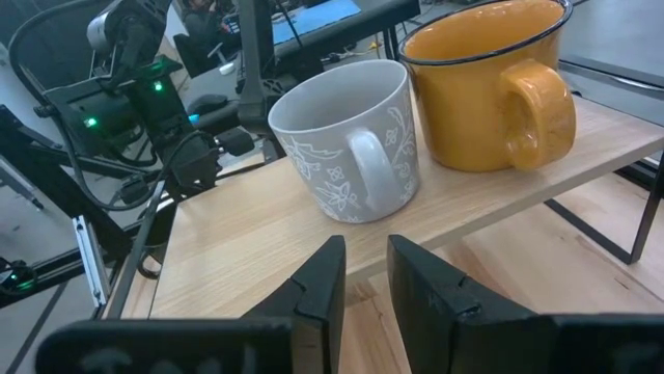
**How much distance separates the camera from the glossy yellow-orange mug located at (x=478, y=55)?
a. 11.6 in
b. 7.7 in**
b

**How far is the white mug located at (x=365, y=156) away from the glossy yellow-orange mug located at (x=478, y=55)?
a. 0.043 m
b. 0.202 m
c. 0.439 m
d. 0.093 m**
d

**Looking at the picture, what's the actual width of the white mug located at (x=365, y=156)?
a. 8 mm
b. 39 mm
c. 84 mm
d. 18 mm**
c

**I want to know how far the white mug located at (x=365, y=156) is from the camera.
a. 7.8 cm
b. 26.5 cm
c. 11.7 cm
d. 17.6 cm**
d

